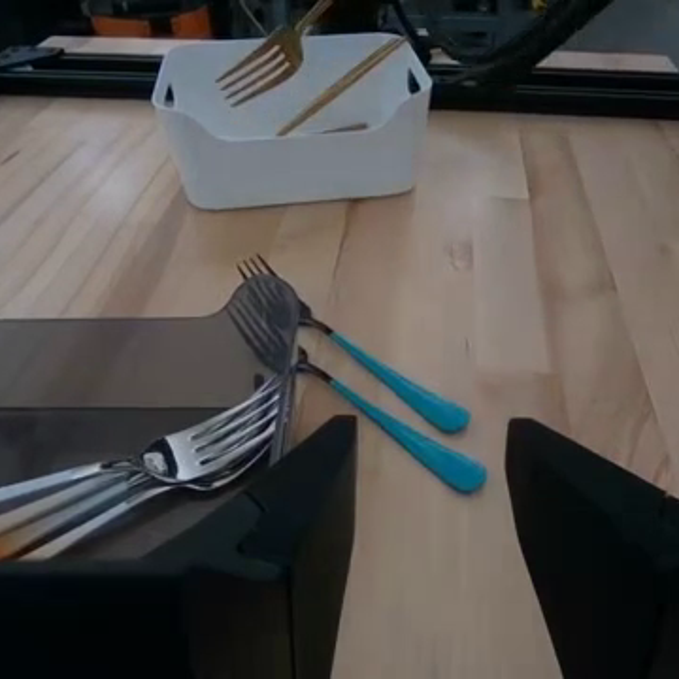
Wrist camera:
Still short of the gold fork seen at <270, 65> after the jaws advance 100 cm straight ahead? Return JSON. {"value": false}
need to line the fingers up with the gold fork seen at <270, 65>, which way, left or right? Return JSON. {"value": "left"}
What is the Euclidean distance from the gripper fingertips to the blue handle seen at <432, 406>? Use centimetres. Return JSON. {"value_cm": 20.6}
